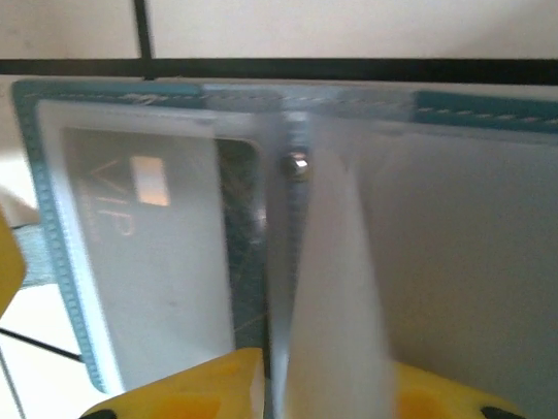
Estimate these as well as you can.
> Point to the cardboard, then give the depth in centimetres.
not in frame
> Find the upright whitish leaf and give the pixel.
(333, 276)
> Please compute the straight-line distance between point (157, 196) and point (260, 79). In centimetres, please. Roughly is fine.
about 4 centimeters
